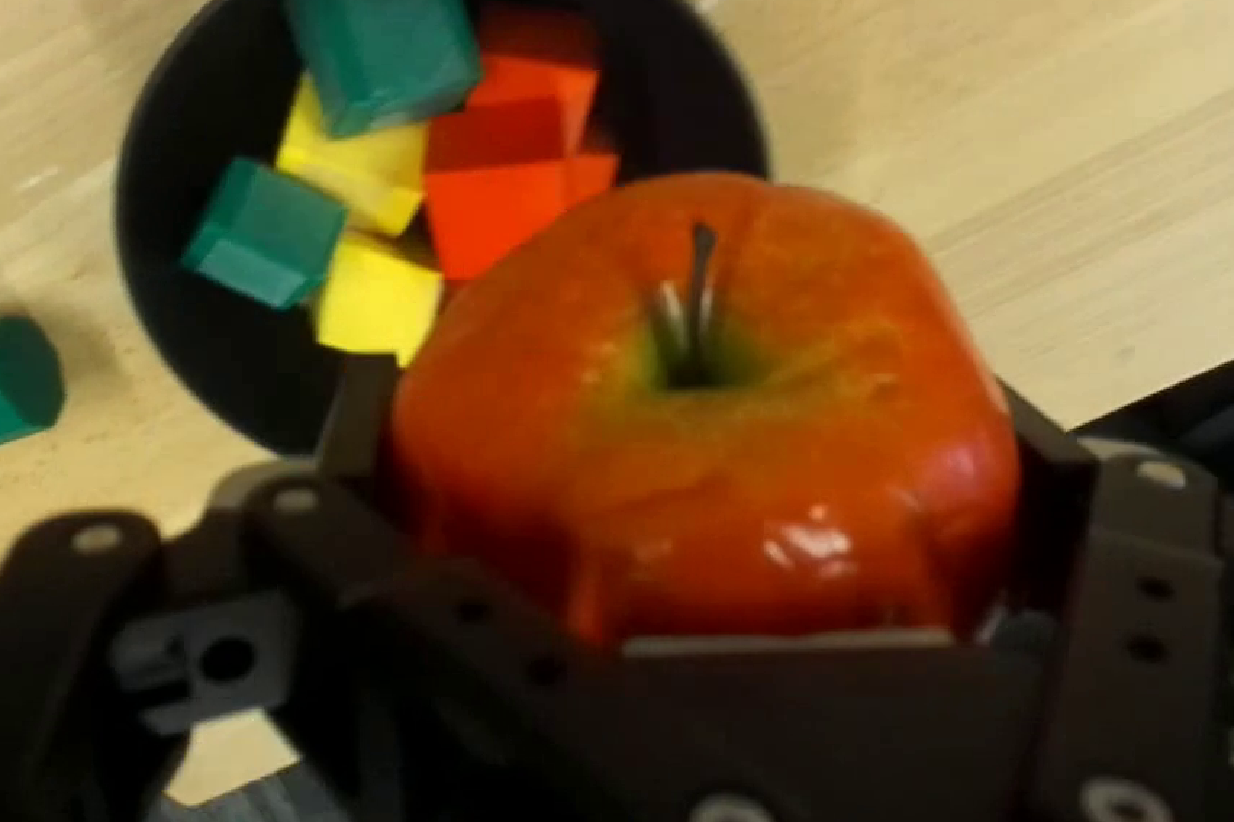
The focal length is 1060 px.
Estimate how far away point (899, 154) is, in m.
0.348
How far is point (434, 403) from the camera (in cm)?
12.9
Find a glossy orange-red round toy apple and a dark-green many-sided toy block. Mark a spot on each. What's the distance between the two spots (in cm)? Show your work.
Glossy orange-red round toy apple: at (763, 489), depth ≈ 11.0 cm
Dark-green many-sided toy block: at (383, 36), depth ≈ 26.4 cm
Difference in the image plane ≈ 11.1 cm
Depth difference = 26.4 − 11.0 = 15.4 cm
Straight-line distance = √(difference in the image plane² + depth difference²) = √(11.1² + 15.4²) = 19.0 cm
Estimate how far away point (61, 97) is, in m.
0.327
